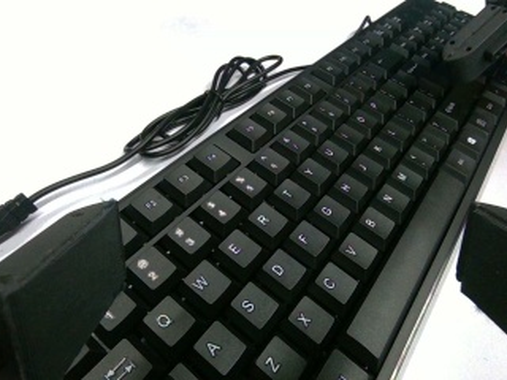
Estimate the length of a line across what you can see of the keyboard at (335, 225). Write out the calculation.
Actual size ~ 13.2 cm
Edge pixels: (179, 156), (440, 271)
Size in pixels = sqrt((440 - 179)**2 + (271 - 156)**2) = 285 px
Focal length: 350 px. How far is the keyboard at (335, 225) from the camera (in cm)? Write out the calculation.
Distance = focal length * actual size / size in pixels = 350 * 13.2 / 285 = 16.2 cm
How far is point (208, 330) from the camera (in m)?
0.120
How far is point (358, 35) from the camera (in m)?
0.274
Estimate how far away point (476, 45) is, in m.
0.188
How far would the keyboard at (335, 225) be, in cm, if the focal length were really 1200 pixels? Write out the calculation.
Distance = focal length * actual size / size in pixels = 1200 * 13.2 / 285 = 55.6 cm
